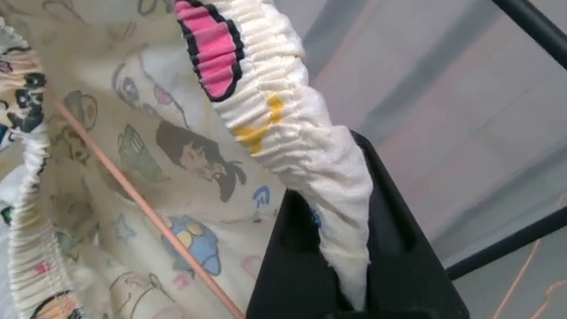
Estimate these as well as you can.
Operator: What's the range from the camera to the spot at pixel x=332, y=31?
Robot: Around 137 cm.
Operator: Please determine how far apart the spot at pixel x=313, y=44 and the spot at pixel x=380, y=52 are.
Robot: 28 cm
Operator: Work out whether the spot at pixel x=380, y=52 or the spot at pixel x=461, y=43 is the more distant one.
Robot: The spot at pixel x=380, y=52 is the more distant one.
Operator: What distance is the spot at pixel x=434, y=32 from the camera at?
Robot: About 112 cm from the camera.
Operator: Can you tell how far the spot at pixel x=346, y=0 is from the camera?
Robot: Close to 129 cm.
